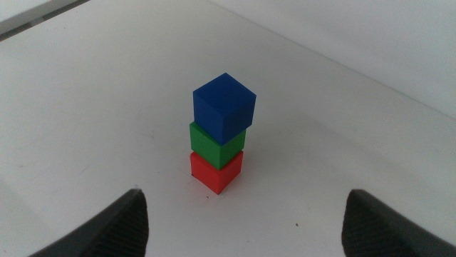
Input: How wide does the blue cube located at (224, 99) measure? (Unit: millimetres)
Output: 69 millimetres
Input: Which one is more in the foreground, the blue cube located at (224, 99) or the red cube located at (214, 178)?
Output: The blue cube
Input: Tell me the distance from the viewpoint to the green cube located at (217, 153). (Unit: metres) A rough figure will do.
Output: 0.37 metres
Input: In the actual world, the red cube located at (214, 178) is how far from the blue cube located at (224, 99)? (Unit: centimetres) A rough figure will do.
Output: 12 centimetres
